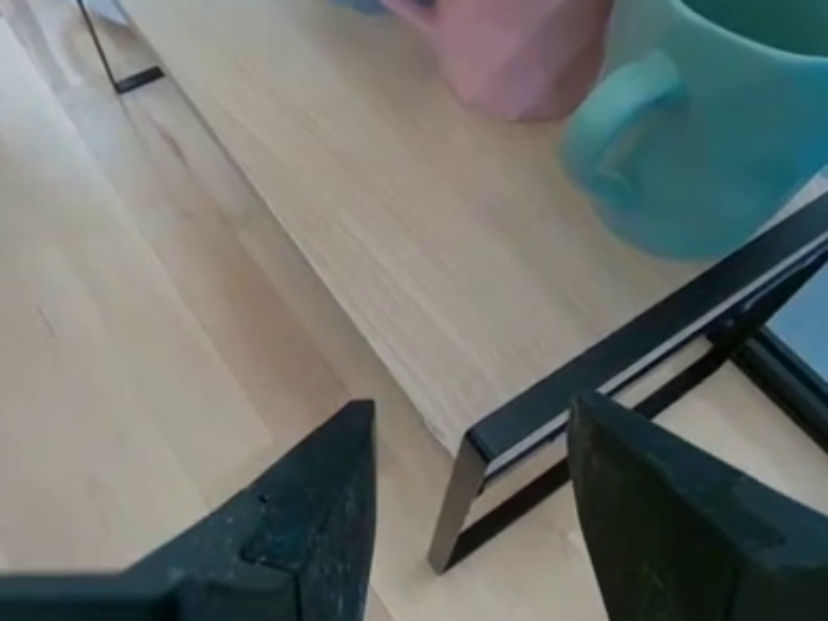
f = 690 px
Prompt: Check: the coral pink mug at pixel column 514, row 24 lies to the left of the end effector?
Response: nope

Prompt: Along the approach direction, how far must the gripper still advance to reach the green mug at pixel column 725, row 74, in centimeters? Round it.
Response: 10 centimeters more.

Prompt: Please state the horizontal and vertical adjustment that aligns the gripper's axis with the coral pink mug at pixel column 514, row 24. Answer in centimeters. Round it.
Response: Move the gripper 3 centimeters to the right and 7 centimeters up.

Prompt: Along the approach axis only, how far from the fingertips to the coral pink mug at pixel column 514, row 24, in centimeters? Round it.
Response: That'd be 17 centimeters.

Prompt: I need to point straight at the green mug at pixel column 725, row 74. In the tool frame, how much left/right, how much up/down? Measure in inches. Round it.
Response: The in-plane displacement from the gripper axis to the green mug at pixel column 725, row 74 amounts to 3 inches to the right and 2 inches up.

